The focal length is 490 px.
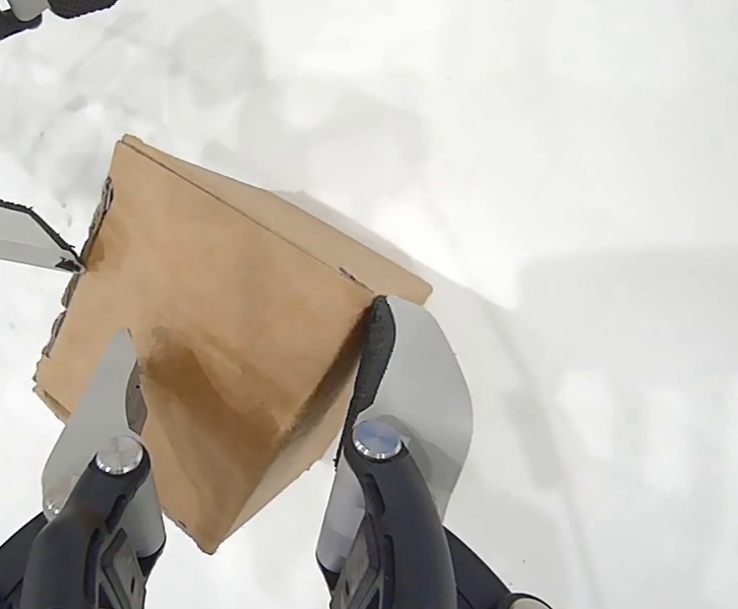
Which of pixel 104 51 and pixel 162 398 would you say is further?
pixel 104 51

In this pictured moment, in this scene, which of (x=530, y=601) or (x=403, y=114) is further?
(x=403, y=114)

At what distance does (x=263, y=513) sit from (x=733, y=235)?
18.8 centimetres

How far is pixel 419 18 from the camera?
0.177 m

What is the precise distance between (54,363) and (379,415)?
101 millimetres

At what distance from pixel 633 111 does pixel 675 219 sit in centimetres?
3.4

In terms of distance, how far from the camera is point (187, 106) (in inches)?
8.07

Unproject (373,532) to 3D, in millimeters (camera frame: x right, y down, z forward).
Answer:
(0, 34, 73)

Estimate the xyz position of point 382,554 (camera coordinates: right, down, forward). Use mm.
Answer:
(1, 35, 68)

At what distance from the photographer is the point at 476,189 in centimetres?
17.4

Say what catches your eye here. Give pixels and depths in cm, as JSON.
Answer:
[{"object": "carton", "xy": [225, 265], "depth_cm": 10.9}]

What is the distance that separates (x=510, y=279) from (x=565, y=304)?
0.018 m

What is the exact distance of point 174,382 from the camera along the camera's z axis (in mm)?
113

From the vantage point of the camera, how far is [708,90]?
15.5cm

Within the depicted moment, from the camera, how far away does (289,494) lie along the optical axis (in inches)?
7.74

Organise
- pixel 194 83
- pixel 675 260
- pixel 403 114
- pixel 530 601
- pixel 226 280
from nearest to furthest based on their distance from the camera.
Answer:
pixel 530 601
pixel 226 280
pixel 675 260
pixel 403 114
pixel 194 83

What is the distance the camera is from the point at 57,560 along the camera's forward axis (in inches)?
2.25

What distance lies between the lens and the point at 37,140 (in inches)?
9.17
